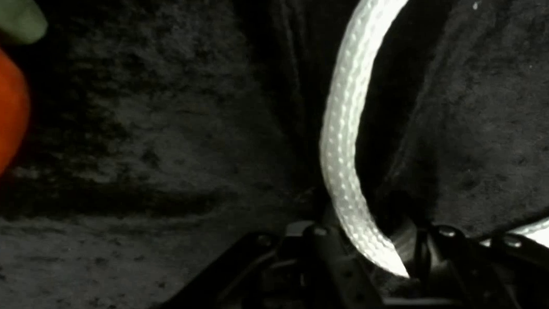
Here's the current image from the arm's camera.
Q: Which is at a greater distance from the camera, the point at column 57, row 307 or the point at column 147, row 14?
A: The point at column 57, row 307
Q: How far does the camera sit from the point at column 249, row 118 in mm?
A: 159 mm
Q: When you look at this photo, can you tell me which of the two, the point at column 81, row 180 or the point at column 43, row 30, is positioned farther away from the camera that took it?
A: The point at column 81, row 180
Q: distance from camera to the point at column 387, row 257 in mm?
A: 164 mm
